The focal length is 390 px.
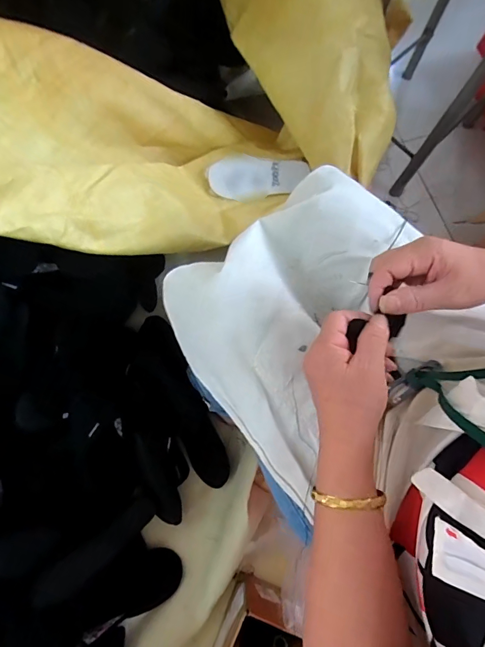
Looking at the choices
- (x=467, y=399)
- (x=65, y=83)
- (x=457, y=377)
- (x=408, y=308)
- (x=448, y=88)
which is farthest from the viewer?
(x=448, y=88)

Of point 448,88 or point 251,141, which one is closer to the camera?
point 251,141

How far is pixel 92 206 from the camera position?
63.4 cm

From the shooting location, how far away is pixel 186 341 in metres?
0.486

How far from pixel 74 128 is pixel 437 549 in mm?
770

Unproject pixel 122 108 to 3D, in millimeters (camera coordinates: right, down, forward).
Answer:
(-220, -393, 718)

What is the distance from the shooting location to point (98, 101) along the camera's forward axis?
69.7cm

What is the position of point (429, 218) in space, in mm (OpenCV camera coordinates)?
(471, -266, 987)

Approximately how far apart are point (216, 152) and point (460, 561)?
774 mm

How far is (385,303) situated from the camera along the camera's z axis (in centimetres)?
34.8

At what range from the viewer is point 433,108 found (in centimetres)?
116.9

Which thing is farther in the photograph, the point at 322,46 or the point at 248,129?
the point at 248,129

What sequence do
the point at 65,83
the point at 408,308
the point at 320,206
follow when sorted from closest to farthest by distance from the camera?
1. the point at 408,308
2. the point at 320,206
3. the point at 65,83

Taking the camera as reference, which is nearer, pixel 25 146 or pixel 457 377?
pixel 457 377

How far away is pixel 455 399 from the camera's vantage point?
1.041ft

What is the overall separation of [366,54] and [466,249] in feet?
1.589

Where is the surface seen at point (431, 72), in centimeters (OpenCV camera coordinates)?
(51.6, -68.4, 107.0)

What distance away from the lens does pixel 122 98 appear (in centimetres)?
71.1

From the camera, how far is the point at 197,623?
0.714m

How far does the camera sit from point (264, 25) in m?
0.696

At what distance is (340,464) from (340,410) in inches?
1.65

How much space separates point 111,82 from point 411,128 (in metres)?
0.944

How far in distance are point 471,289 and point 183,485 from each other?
2.194 ft
